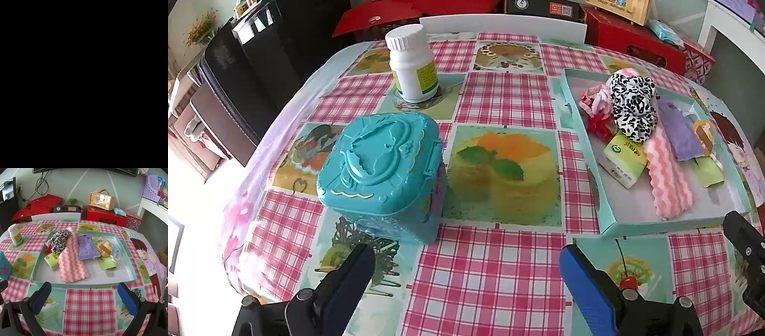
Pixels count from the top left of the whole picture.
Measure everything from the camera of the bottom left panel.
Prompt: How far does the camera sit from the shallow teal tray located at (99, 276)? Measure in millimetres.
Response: 217

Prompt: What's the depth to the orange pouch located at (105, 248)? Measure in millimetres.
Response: 244

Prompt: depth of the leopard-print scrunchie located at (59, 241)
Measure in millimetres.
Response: 208

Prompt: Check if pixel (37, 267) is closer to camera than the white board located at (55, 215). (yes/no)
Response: yes

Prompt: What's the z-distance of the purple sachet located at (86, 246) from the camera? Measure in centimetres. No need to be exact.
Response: 24

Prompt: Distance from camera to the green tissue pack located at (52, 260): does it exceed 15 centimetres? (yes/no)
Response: yes

